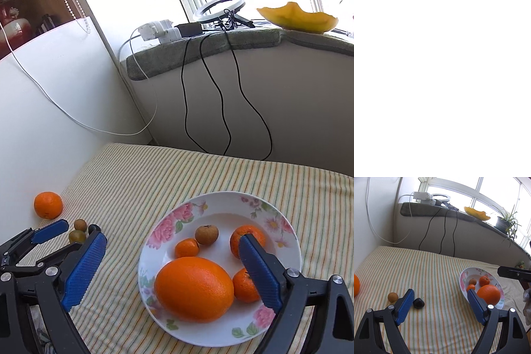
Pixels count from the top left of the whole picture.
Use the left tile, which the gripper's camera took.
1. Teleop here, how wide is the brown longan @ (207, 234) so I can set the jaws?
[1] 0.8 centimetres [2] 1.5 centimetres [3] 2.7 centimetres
3
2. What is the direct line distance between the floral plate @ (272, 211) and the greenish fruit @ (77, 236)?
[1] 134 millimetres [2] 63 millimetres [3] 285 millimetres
3
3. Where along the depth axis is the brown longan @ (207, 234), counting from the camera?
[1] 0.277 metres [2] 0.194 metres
2
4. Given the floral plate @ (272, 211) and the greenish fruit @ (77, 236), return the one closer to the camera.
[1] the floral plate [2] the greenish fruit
1
